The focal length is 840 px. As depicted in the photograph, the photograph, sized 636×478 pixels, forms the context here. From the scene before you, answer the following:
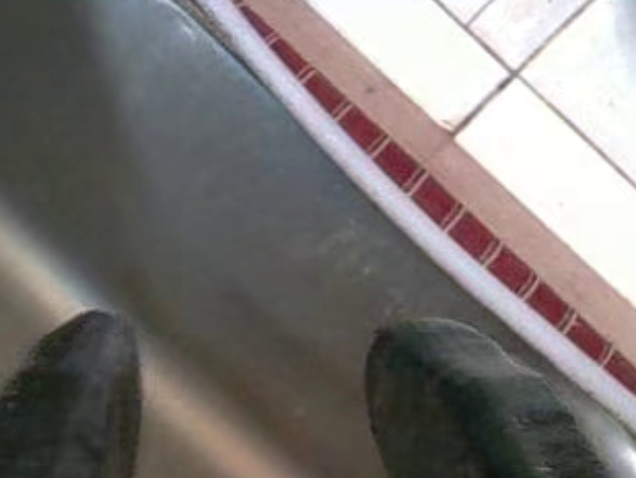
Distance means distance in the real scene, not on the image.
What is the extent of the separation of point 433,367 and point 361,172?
220mm

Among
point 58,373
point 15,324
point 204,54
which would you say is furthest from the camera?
point 15,324

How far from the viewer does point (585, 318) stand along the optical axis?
0.341 meters

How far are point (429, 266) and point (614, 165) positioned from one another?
0.115 m

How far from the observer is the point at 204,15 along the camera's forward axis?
301mm

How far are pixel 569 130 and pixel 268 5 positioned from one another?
13.8 cm

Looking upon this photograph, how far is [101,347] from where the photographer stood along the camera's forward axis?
81 mm

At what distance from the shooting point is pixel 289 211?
0.315 metres

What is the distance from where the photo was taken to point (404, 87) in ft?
1.249

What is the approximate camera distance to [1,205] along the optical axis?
34.2 cm

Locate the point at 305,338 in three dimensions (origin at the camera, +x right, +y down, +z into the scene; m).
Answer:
(-0.006, 0.040, 0.333)

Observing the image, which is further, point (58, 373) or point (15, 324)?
point (15, 324)

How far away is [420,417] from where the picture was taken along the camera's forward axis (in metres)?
0.083

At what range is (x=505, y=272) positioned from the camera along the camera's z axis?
320 millimetres

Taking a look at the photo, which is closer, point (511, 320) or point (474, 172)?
point (511, 320)

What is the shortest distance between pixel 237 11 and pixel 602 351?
18.5cm

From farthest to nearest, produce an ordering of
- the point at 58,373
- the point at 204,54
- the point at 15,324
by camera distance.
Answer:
the point at 15,324 → the point at 204,54 → the point at 58,373

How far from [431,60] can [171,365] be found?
0.173 m

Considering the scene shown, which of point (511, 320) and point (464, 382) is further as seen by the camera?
point (511, 320)

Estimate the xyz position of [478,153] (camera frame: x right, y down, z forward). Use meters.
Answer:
(0.069, -0.037, 0.384)

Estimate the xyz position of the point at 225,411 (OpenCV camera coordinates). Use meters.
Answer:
(-0.041, 0.075, 0.355)

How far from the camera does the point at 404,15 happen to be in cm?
37.0
